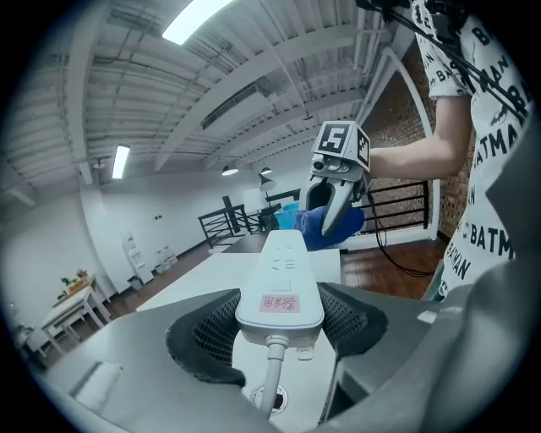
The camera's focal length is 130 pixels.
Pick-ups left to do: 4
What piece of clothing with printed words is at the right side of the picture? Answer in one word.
Shirt
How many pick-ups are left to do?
There are 4 pick-ups left to do.
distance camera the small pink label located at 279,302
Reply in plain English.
The distance from the camera to the small pink label located at 279,302 is 3.3 in.
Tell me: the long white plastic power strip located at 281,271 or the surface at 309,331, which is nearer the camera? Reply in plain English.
Of the long white plastic power strip located at 281,271 and the surface at 309,331, the camera is closer to the surface at 309,331.
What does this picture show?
A gripper's wide-angle camera view shows a white power strip between its dark fingers, with a person in a Batman-print shirt using another hand-held gripper in a large room with a white ceiling.
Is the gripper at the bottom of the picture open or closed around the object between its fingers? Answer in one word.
Closed
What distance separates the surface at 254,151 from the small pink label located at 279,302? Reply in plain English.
Going straight from the surface at 254,151 to the small pink label located at 279,302 covers 217.9 in.
